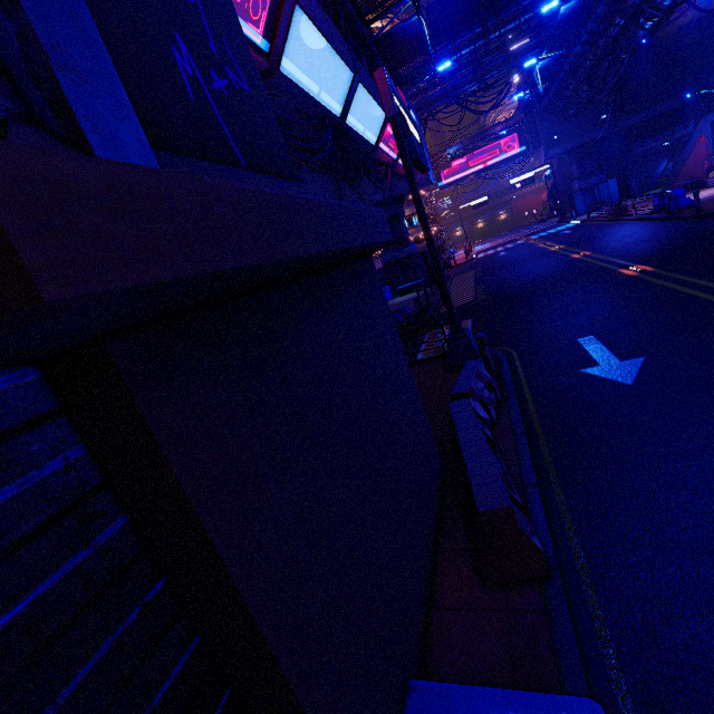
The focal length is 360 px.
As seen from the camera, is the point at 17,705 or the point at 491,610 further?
the point at 491,610

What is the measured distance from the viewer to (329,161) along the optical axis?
2102 centimetres

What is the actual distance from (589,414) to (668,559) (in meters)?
2.84

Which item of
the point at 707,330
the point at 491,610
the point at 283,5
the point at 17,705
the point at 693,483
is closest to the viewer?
the point at 17,705

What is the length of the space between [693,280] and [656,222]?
1448cm

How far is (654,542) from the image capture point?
355 centimetres

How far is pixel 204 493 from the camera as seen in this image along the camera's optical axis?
1539mm

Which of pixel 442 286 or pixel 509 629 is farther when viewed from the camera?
pixel 442 286

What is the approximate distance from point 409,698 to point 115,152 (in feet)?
13.1

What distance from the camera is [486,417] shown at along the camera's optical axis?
5.90m

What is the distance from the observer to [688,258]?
12.0m

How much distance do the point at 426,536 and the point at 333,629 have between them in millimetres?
2152

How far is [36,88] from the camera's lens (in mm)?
1571

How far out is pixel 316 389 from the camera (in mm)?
2600

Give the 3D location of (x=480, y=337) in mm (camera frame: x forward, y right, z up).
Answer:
(7723, 2667, 422)

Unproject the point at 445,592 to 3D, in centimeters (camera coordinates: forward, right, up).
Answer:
(362, 90, -239)

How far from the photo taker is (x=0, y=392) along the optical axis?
1.29 meters

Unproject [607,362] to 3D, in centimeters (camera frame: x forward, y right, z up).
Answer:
(731, 513, -10)

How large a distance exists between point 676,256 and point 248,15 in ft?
49.4

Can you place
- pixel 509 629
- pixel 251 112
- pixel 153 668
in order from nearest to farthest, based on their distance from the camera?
1. pixel 153 668
2. pixel 509 629
3. pixel 251 112

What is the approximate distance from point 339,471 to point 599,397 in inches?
222

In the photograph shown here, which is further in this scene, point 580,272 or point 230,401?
point 580,272

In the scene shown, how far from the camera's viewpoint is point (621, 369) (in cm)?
682
